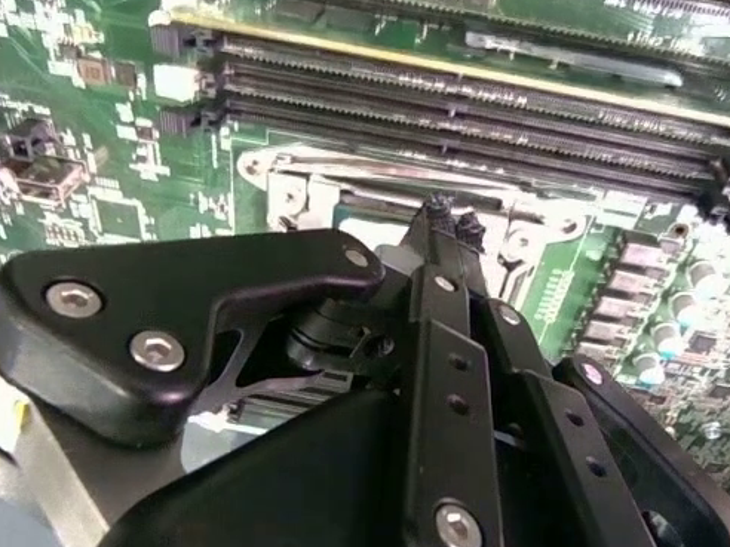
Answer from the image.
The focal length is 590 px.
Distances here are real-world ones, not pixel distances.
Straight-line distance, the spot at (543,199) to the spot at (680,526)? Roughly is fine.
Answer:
~10 cm
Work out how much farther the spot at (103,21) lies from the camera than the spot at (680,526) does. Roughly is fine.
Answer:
~7 cm
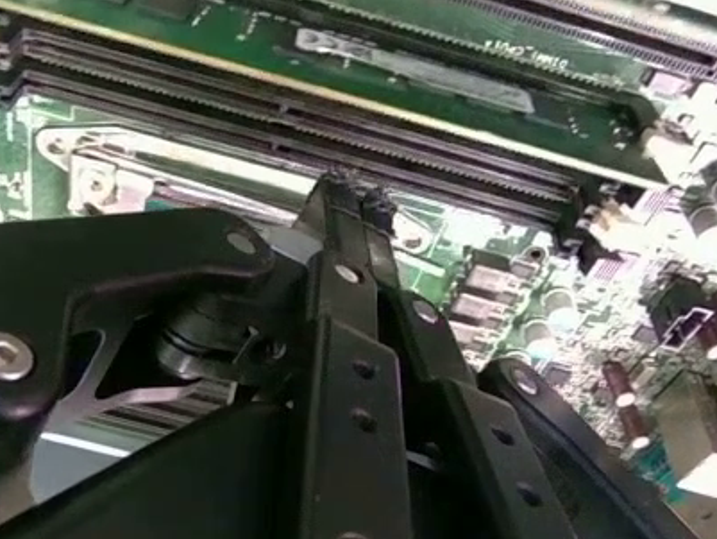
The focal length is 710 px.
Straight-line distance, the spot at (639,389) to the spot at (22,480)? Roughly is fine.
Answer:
~19 cm
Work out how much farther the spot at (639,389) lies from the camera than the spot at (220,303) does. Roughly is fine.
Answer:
~11 cm
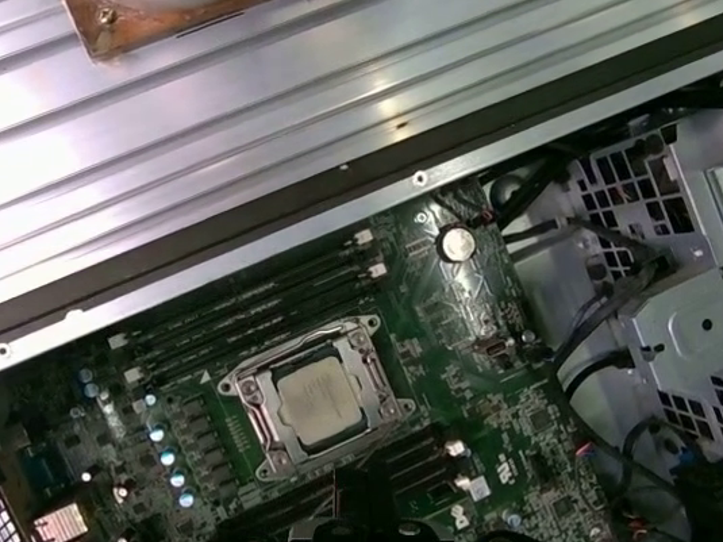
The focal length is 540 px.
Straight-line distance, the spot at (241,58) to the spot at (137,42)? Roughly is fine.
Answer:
~6 cm
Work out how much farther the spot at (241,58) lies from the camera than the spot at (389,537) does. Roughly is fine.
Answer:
~23 cm
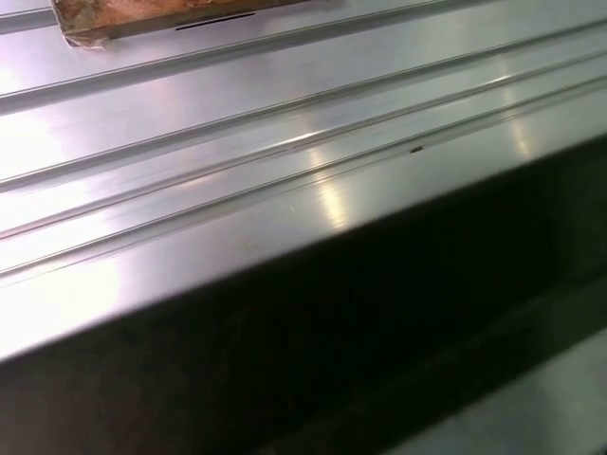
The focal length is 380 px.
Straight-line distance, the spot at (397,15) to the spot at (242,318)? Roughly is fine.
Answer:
~20 cm
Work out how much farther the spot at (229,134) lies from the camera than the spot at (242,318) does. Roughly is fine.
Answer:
~3 cm
